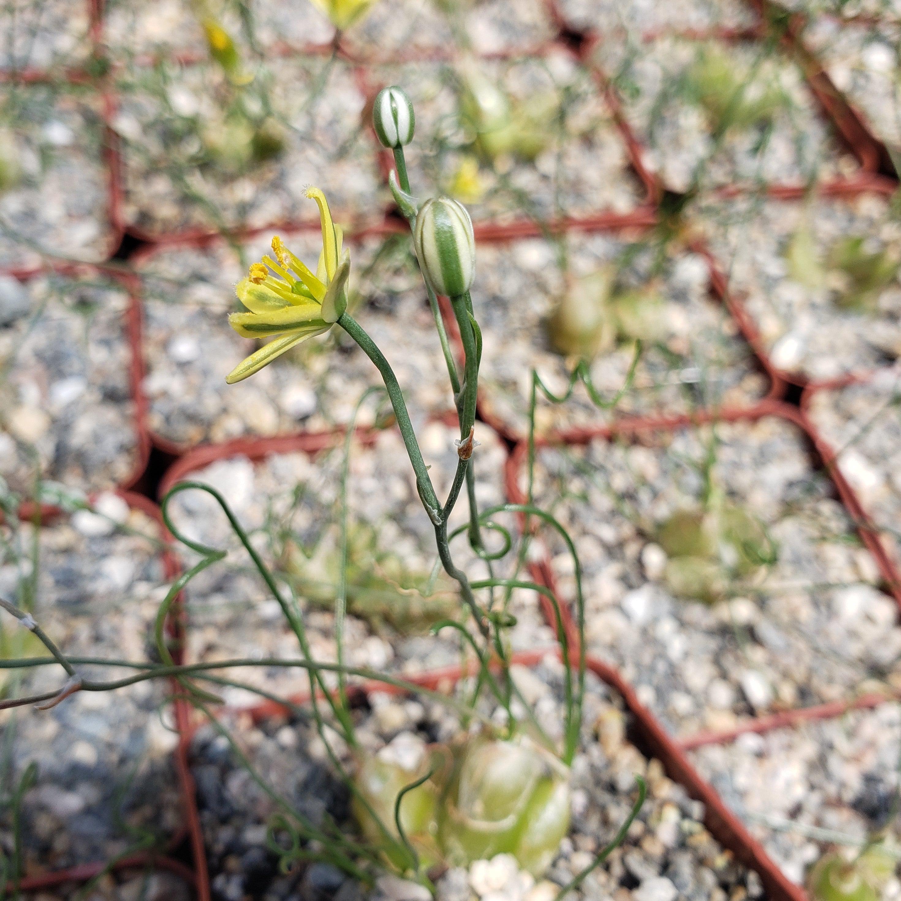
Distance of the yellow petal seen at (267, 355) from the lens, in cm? About 15.7 cm.
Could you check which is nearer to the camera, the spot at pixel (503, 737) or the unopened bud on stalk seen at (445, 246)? The unopened bud on stalk seen at (445, 246).
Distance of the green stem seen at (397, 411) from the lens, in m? About 0.156 m.
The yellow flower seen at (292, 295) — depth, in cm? About 16.7 cm.
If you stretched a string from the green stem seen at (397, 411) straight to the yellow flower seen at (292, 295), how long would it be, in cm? About 2.5 cm.
